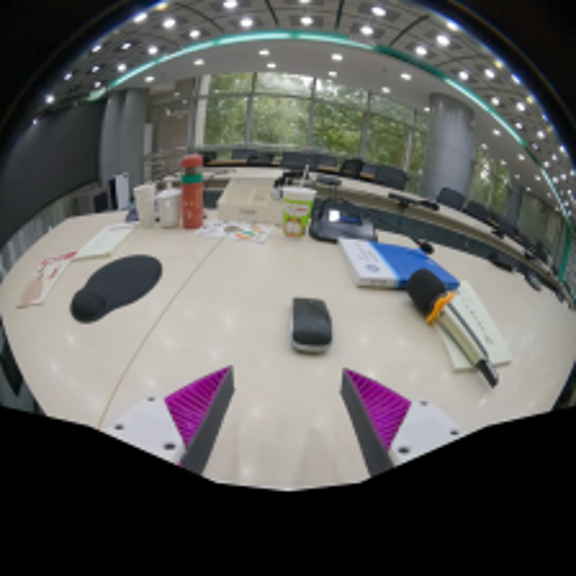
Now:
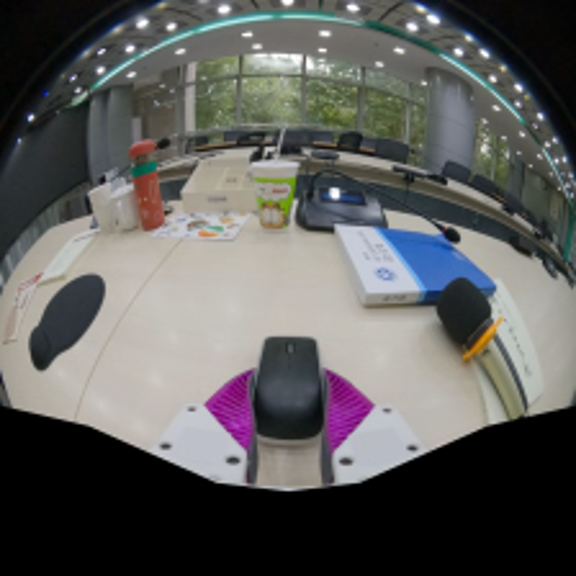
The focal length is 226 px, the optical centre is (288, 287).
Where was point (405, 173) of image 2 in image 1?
[399, 199]
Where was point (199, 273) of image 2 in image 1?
[243, 261]
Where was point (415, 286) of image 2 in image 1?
[392, 276]
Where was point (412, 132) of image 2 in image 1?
[413, 158]
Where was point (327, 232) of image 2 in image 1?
[333, 242]
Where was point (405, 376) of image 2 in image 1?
[385, 325]
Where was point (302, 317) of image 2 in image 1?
[318, 289]
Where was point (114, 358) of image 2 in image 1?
[183, 307]
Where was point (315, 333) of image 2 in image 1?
[324, 298]
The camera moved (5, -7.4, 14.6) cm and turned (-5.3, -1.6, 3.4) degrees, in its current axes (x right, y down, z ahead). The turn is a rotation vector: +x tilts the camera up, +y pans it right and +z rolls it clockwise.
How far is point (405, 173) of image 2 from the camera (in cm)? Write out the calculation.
In image 1: (399, 199)
Lens distortion: too large to triangulate
Depth ≈ 129.2 cm
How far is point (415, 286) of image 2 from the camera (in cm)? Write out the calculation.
In image 1: (392, 276)
Lens distortion: too large to triangulate
Depth ≈ 27.9 cm
